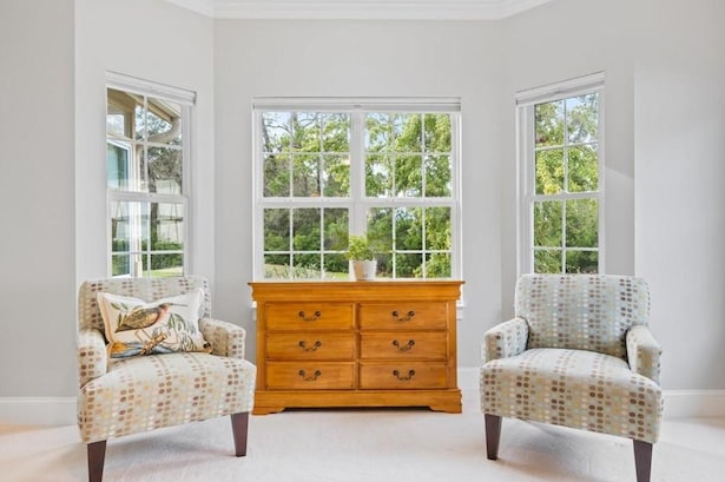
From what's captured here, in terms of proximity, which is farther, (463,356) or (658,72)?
(463,356)

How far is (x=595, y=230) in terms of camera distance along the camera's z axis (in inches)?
138

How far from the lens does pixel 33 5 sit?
3136mm

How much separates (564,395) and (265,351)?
5.69ft

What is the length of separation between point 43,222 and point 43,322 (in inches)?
22.7

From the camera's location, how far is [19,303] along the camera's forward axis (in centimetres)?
315

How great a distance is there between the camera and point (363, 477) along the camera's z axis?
2.37 meters

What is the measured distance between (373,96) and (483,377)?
84.8 inches

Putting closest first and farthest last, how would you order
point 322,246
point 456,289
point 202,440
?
point 202,440
point 456,289
point 322,246

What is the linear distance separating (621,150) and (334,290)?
1.92m

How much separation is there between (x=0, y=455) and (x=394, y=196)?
2732mm

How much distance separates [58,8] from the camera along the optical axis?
3.13m

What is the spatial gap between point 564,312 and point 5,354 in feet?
10.3

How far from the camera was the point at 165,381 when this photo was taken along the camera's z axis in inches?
93.5

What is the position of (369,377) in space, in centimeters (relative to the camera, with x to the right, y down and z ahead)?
(4, 82, 331)

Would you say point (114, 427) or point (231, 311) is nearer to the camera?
point (114, 427)

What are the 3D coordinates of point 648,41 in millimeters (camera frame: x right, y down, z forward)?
(1682, -1170, 3242)

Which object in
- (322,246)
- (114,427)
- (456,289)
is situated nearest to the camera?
(114,427)

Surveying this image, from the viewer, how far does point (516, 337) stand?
2.80m

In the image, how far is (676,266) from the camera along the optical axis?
3243 mm

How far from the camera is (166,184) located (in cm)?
371

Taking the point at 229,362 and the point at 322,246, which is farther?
the point at 322,246

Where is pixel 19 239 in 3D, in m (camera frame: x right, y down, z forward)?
(-1.97, -0.01, 3.14)
